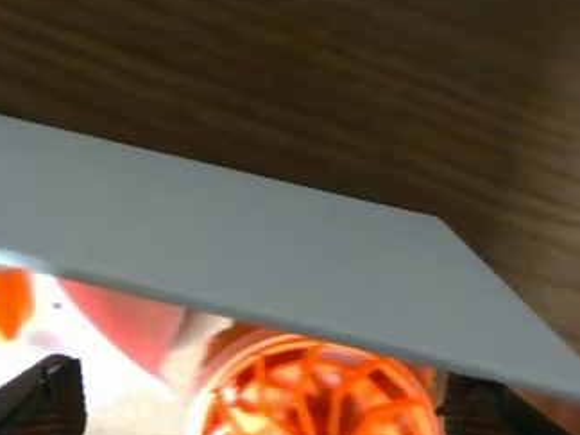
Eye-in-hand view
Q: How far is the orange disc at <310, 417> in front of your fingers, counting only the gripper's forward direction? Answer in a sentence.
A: The remaining forward travel before the fingers are even with the orange disc at <310, 417> is 1.2 centimeters.
